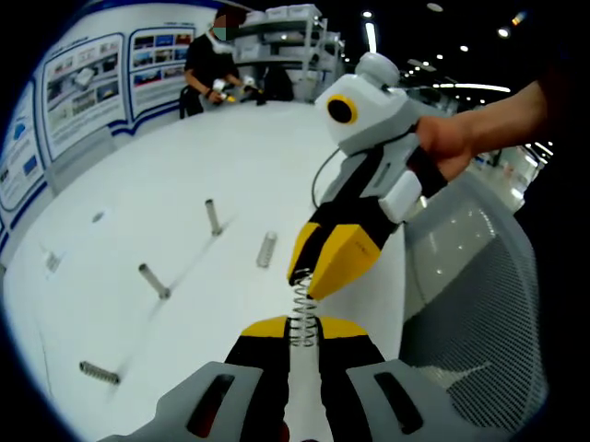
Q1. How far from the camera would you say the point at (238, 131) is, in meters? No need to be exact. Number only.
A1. 0.67

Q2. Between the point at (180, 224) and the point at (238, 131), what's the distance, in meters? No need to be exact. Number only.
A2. 0.53

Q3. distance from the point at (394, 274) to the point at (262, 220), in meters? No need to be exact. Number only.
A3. 0.21

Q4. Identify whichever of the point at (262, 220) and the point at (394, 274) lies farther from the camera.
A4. point at (262, 220)

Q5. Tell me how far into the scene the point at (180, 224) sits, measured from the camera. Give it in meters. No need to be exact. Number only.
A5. 0.28

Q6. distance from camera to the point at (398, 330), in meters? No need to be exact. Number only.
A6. 0.18

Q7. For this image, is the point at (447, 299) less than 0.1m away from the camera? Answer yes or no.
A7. No

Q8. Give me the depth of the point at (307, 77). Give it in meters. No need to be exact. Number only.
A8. 1.75

